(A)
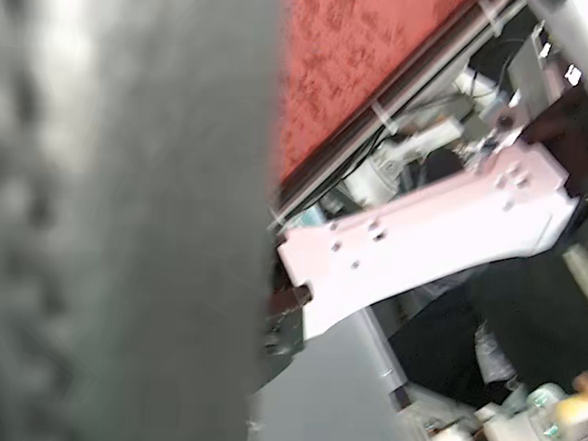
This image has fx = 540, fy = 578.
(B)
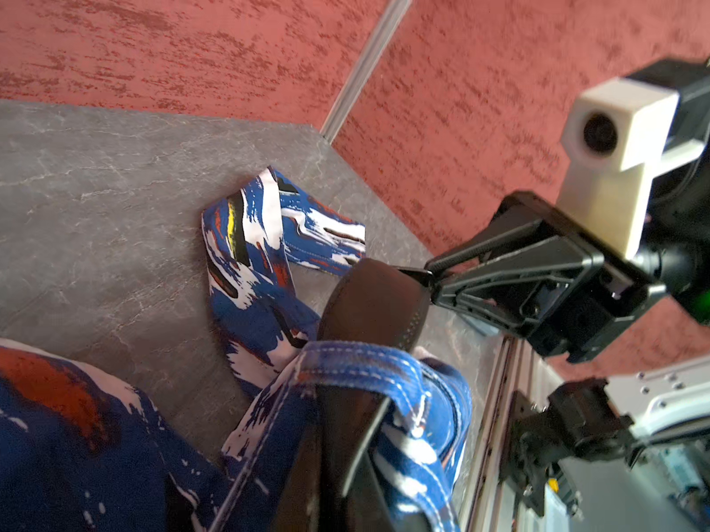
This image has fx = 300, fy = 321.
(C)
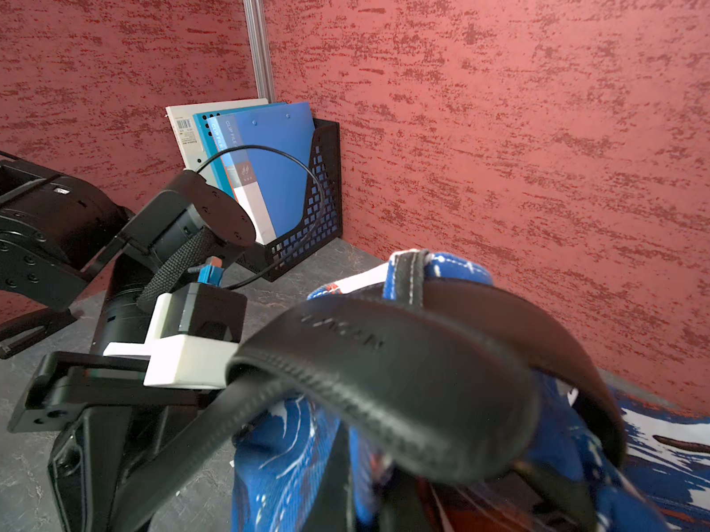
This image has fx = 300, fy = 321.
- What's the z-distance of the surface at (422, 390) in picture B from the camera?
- ~8.8 cm.
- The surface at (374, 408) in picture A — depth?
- ~75.2 cm.
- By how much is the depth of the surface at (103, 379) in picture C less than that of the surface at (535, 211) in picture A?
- 22.9 cm.
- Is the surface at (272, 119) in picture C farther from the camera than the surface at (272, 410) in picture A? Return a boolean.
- True
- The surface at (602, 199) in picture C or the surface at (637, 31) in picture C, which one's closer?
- The surface at (637, 31) in picture C.
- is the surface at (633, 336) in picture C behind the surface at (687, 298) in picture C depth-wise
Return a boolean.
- True
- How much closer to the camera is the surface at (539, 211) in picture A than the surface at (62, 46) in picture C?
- 13.5 cm.
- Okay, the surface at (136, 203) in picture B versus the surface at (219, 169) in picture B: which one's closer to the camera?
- The surface at (136, 203) in picture B.
